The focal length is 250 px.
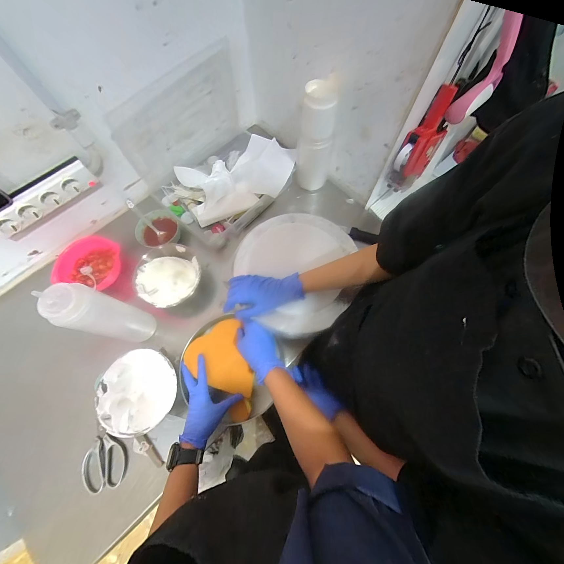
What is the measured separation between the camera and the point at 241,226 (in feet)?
2.326

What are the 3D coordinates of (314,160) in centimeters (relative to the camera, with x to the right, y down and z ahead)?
(8.9, -33.2, 67.5)

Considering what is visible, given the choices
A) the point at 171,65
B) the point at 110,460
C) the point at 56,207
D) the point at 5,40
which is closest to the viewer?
the point at 5,40

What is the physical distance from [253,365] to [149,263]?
0.390m

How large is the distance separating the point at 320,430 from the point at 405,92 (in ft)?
2.016

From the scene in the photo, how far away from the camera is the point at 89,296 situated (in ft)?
1.425

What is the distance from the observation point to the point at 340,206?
0.759 m

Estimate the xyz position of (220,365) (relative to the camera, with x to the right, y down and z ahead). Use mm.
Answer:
(-133, 181, 536)

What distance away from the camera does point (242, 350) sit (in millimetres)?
496

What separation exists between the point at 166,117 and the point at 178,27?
0.606 feet

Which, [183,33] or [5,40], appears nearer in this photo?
[5,40]

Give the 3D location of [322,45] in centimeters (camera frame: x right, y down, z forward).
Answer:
(8.8, -51.4, 53.6)

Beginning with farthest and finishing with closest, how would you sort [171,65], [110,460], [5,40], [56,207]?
[171,65], [56,207], [110,460], [5,40]

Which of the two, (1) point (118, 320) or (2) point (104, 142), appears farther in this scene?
(2) point (104, 142)

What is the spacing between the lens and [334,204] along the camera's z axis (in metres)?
0.760

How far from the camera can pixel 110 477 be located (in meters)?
0.524

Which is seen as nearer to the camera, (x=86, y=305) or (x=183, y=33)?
(x=86, y=305)

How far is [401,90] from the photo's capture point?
18.63 inches

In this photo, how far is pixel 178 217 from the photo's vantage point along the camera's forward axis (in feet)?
2.337

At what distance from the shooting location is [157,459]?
531mm

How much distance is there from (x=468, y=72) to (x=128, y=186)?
869mm

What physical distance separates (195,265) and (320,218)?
12.92 inches

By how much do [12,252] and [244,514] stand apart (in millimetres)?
800
